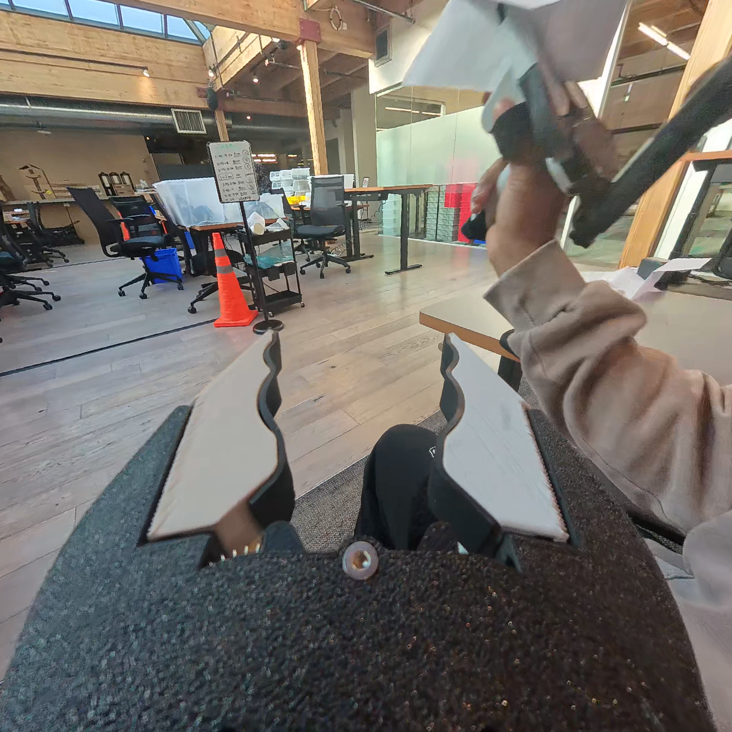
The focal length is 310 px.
Q: Depth to the spot at pixel (683,350), please. No need to be exact.
A: About 0.5 m
Q: The spot at pixel (153,8) or the spot at pixel (343,383): which one is nearer the camera?
A: The spot at pixel (343,383)
Q: Does the camera see the spot at pixel (543,604) from a shorter distance than the spot at pixel (693,593)?
A: Yes
Q: please estimate depth for the spot at pixel (623,256)
No need to be exact.
A: About 2.5 m
Q: What's the camera's distance to the spot at pixel (600,107)? No need to be exact.
A: About 3.4 m
Q: How far are the spot at pixel (683,350) and the spot at pixel (343,383) from each other? No need to be exact.
A: About 1.4 m
Q: Estimate, in the real 3D scene, the distance from the spot at pixel (600,107) to the spot at pixel (623,256). No need to be exact.
A: About 2.2 m
